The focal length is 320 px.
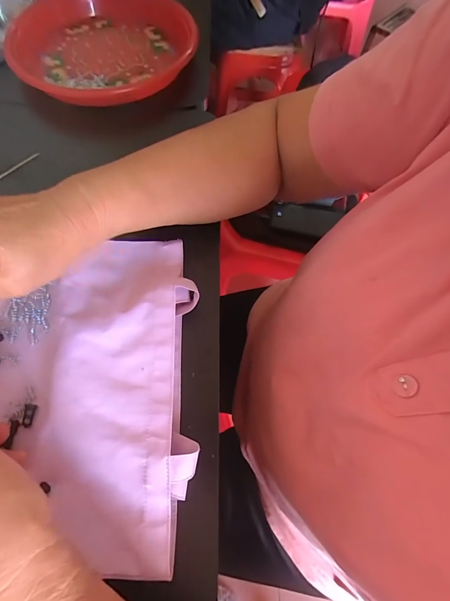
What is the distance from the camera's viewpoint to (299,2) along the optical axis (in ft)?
3.05

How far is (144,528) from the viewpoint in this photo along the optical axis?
195mm

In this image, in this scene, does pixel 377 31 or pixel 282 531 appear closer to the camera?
pixel 282 531

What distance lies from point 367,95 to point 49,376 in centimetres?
30.3

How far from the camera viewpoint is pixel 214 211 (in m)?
0.30

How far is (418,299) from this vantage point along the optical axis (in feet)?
0.65

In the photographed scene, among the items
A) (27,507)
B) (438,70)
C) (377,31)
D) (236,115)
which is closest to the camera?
(27,507)

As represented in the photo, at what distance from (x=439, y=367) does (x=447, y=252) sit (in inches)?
2.50

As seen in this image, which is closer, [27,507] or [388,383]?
[27,507]

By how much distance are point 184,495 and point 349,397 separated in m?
0.13

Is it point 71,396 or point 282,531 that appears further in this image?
point 282,531

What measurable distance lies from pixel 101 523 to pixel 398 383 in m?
0.21

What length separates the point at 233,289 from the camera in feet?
2.36

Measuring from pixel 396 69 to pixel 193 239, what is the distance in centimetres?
18.8

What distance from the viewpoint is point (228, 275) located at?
0.70 metres

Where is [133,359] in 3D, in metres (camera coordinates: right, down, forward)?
(-0.071, 0.046, 0.241)

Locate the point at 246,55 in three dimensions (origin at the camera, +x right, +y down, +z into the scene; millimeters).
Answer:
(60, -731, 1010)

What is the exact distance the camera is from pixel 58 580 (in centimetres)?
13.5

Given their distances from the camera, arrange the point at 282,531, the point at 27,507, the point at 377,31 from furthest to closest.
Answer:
1. the point at 377,31
2. the point at 282,531
3. the point at 27,507

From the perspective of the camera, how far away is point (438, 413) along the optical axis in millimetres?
181

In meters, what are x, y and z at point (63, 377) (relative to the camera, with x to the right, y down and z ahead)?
(-0.123, 0.058, 0.231)

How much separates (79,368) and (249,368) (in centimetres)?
20.4

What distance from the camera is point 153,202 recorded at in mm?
251
